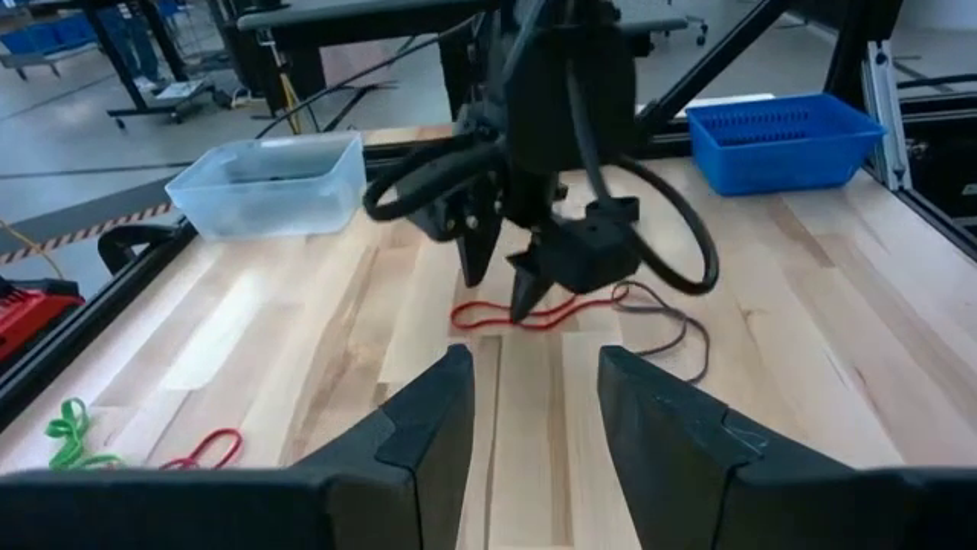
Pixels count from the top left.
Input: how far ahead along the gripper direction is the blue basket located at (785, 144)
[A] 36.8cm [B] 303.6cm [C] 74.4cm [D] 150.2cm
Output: A
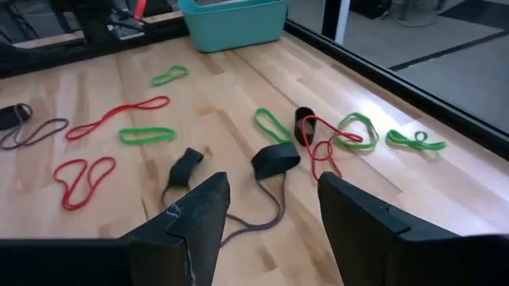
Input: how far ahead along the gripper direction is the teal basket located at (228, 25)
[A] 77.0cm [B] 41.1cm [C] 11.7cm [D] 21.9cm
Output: B
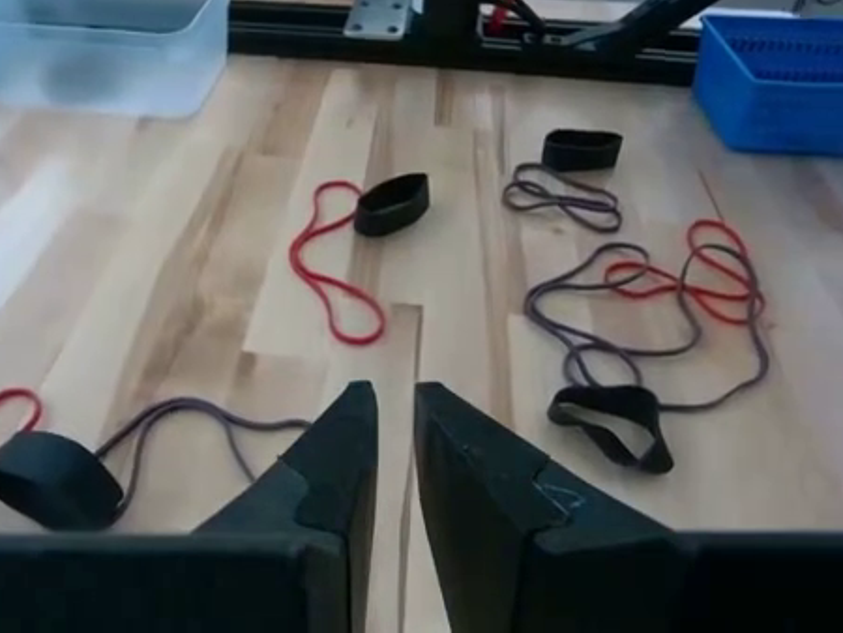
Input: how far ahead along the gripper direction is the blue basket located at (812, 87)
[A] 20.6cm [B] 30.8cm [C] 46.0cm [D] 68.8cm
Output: B
